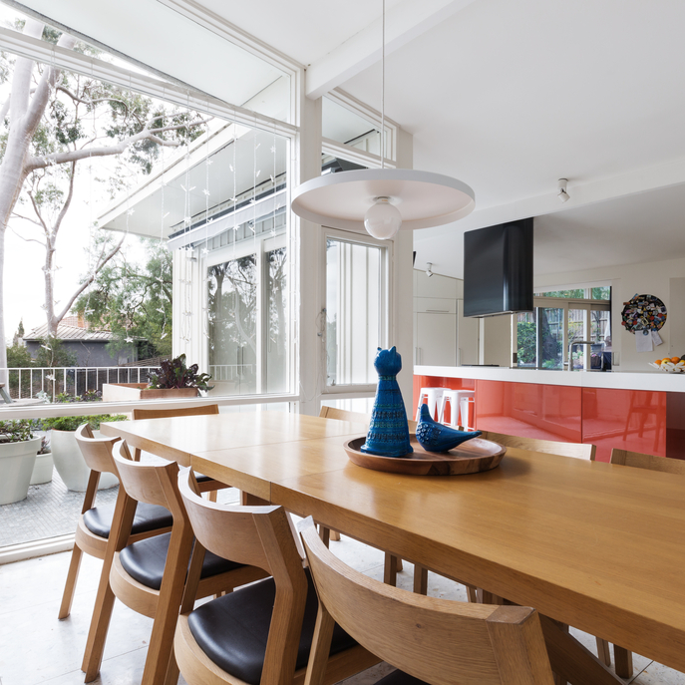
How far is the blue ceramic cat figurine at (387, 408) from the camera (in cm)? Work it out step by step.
Opposite edges: (378, 348), (391, 456)
Actual size ≈ 32.7 cm
Apparent size = √((391 − 378)² + (456 − 348)²) = 109 px
Focal length ≈ 510 px
Depth = focal length × actual size ÷ apparent size = 510 × 32.7 ÷ 109 = 153.0 cm
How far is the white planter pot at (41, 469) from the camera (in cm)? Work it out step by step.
Opposite edges: (44, 453), (40, 484)
Actual size ≈ 16.8 cm
Apparent size = √((44 − 40)² + (484 − 453)²) = 31 px
Depth = focal length × actual size ÷ apparent size = 510 × 16.8 ÷ 31 = 276.4 cm
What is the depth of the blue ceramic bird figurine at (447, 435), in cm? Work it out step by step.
Opposite edges: (419, 406), (479, 436)
Actual size ≈ 20.4 cm
Apparent size = √((479 − 419)² + (436 − 406)²) = 67 px
Depth = focal length × actual size ÷ apparent size = 510 × 20.4 ÷ 67 = 155.3 cm
